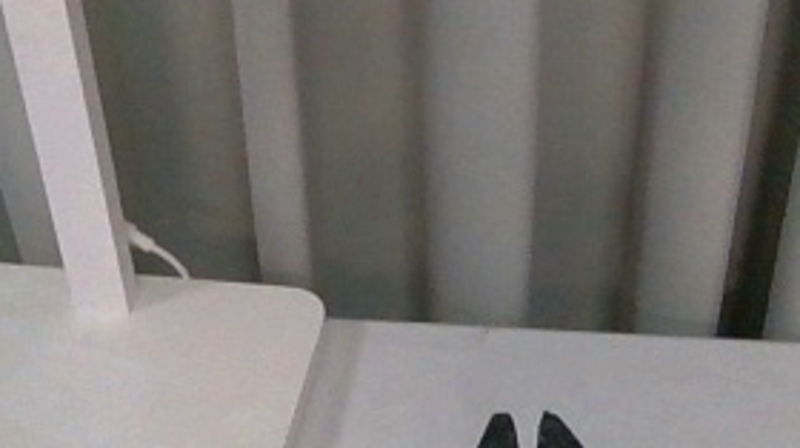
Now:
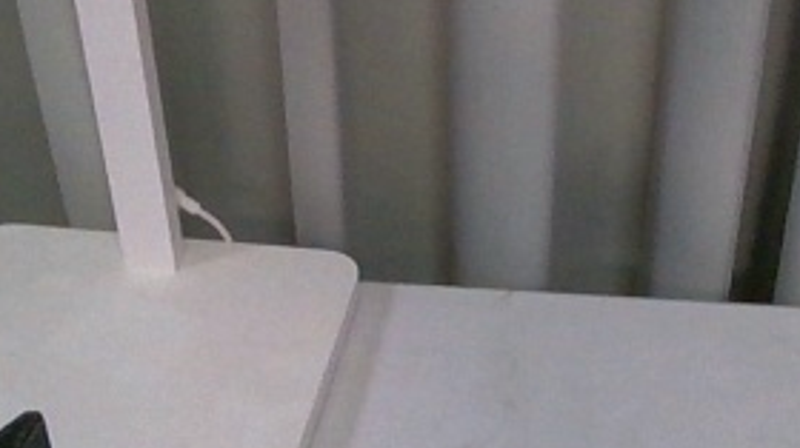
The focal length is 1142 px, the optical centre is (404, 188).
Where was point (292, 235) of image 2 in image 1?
[255, 263]
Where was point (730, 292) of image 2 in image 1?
[719, 324]
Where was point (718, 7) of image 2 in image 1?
[709, 26]
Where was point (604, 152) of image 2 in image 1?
[586, 175]
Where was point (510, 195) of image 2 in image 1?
[486, 222]
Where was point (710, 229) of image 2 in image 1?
[699, 258]
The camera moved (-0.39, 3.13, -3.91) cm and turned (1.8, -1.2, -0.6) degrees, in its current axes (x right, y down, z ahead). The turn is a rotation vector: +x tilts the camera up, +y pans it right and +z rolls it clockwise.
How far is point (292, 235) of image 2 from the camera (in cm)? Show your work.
Match in image 1: (255, 263)
Lens distortion: small
With the camera's turn undone = (255, 263) rotated by (-1.8, 1.2, 0.6) degrees = (278, 297)
Disparity in y = 297 - 235 = 62 px
Pixels from centre = 297 - 188 = 109 px
Depth = (focal length × move down - pixels from centre × move ahead) / disparity = (1142 × 3.13 - 109 × (-3.91)) / 62 = (3574.46 - (-426.19)) / 62 = 4000.65 / 62 = 64.5 cm
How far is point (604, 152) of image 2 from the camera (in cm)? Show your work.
Match in image 1: (586, 175)
Lens distortion: small
With the camera's turn undone = (586, 175) rotated by (-1.8, 1.2, 0.6) degrees = (611, 213)
Disparity in y = 213 - 152 = 61 px
Pixels from centre = 213 - 188 = 25 px
Depth = (focal length × move down - pixels from centre × move ahead) / disparity = (1142 × 3.13 - 25 × (-3.91)) / 61 = (3574.46 - (-97.75)) / 61 = 3672.21 / 61 = 60.2 cm
